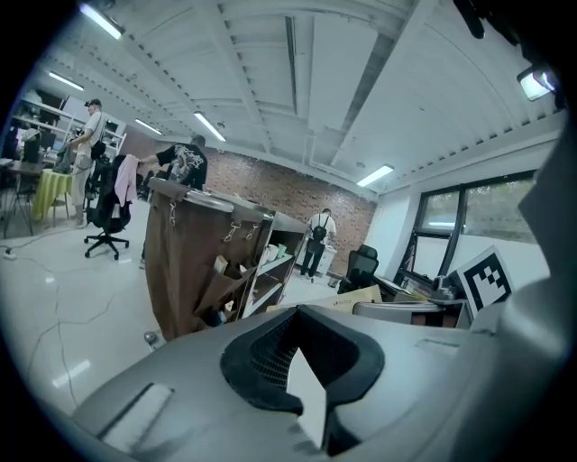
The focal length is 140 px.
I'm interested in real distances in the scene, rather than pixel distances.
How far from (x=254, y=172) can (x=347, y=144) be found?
251.3 centimetres

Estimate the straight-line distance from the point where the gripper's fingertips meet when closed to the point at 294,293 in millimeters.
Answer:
2054

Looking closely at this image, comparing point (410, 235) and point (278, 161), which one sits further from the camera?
point (278, 161)

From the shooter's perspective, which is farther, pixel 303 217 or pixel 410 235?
pixel 303 217

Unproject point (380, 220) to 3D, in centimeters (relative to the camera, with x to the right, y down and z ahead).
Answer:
(237.8, -31.0, 322.4)

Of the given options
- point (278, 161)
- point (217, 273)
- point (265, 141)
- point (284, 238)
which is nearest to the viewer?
point (217, 273)

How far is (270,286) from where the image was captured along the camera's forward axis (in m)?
1.10

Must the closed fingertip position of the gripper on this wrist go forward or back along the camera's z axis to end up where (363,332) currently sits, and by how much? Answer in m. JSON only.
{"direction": "back", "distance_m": 0.052}

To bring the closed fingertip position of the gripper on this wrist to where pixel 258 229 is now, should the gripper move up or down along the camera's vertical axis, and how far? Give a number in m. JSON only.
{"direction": "up", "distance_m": 0.064}

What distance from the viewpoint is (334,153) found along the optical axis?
2762mm

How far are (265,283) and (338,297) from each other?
1034 millimetres

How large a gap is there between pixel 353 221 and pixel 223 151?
4456mm

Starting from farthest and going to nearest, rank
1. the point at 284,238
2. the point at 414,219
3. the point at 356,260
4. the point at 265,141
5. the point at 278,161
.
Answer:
the point at 278,161 > the point at 265,141 > the point at 414,219 > the point at 356,260 > the point at 284,238

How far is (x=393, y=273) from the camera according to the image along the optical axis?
7.679ft

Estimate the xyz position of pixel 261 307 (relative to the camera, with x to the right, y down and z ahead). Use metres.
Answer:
(-0.267, 0.710, 1.181)

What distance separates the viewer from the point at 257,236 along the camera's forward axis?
0.53m

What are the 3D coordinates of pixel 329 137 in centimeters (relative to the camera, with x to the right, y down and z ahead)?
(76.5, -184.3, 228.3)

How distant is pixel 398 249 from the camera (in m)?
2.34

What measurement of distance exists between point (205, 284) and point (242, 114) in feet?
11.10

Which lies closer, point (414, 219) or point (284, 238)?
point (284, 238)

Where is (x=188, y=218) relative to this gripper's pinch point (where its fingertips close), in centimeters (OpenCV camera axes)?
(-23.1, -8.3, 15.0)

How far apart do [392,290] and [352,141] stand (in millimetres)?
2517

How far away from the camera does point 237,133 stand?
311.6 cm

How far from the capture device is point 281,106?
186.7cm

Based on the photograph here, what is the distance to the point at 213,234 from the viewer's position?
0.30 m

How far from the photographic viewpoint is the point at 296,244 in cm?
125.8

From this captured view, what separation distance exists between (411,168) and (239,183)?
164.21 inches
